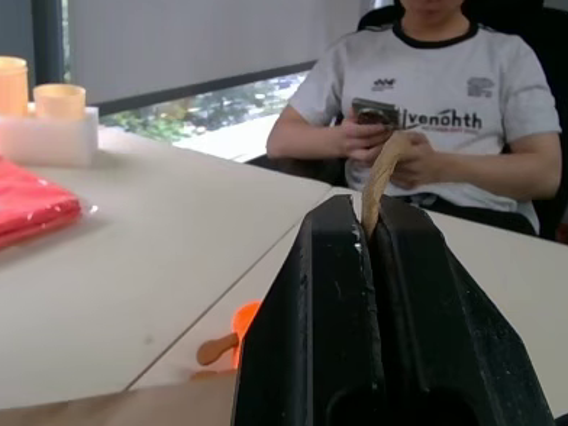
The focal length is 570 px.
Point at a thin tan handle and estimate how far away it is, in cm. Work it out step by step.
Location: (210, 351)
Opposite edges: (197, 360), (237, 334)
Span in pixels = sqrt((237 - 197)^2 + (360 - 334)^2) = 48 px
True span ≈ 3.2 cm
Distance = focal length * true span / span in pixels = 570 * 3.2 / 48 = 38.0 cm
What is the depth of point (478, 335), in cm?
6.4
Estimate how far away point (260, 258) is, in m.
0.551
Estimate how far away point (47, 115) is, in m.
0.693
